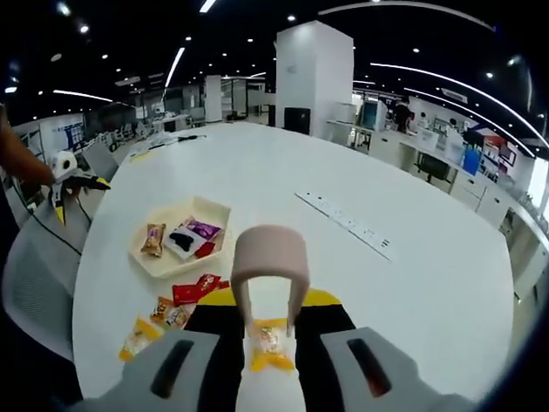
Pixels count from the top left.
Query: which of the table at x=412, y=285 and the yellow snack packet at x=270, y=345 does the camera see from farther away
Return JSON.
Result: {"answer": "table"}
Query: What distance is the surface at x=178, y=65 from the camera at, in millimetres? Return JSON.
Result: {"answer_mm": 4061}
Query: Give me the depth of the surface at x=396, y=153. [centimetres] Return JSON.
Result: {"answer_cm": 178.2}
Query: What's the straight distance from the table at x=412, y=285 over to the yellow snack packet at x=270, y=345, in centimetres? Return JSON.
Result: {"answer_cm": 25.0}
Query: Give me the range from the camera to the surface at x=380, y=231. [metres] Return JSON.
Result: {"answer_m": 0.355}
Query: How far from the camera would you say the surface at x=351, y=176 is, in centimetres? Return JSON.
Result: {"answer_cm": 60.5}
